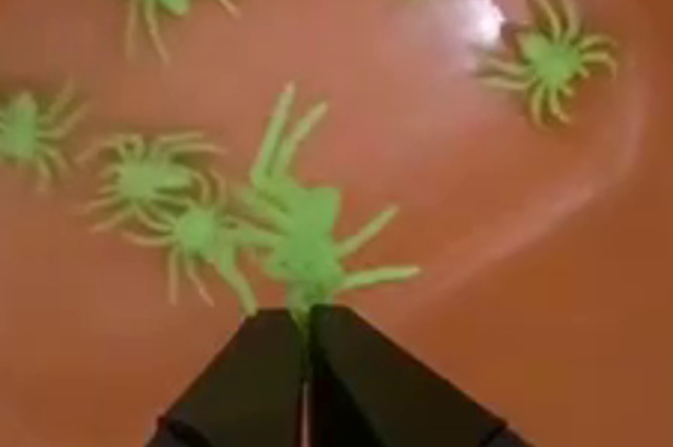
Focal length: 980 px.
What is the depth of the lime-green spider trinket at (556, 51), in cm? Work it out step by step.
True size ≈ 2.0 cm
Endpoints: (522, 97), (580, 21)
Size in pixels = √((580 − 522)² + (97 − 21)²) = 96 px
Distance from the camera = focal length × true size / size in pixels = 980 × 2.0 / 96 = 20.4 cm
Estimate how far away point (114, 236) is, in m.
0.227
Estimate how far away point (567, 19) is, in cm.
21.3
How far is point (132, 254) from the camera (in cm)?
22.9
